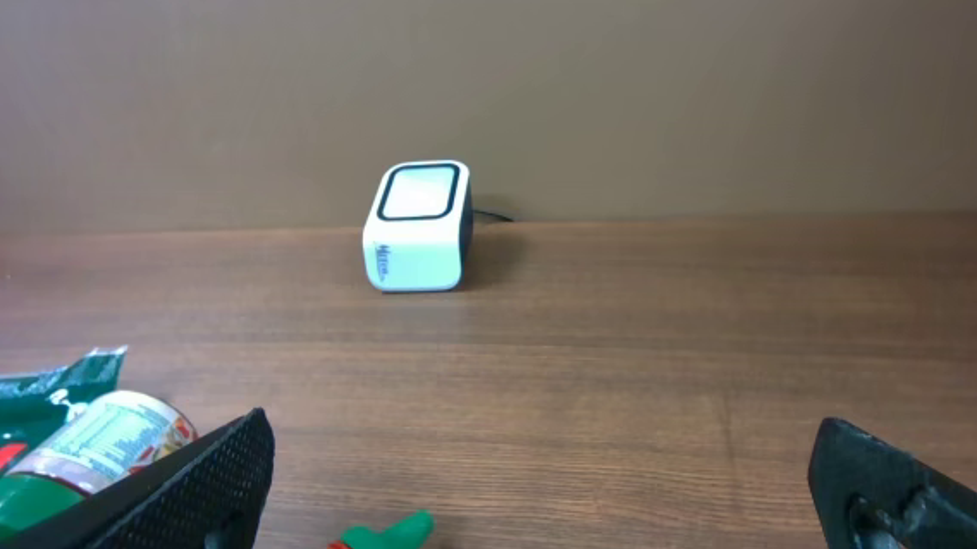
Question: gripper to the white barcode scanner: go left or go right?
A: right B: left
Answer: B: left

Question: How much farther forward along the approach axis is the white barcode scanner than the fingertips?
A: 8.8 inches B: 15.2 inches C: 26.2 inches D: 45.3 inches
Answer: B: 15.2 inches

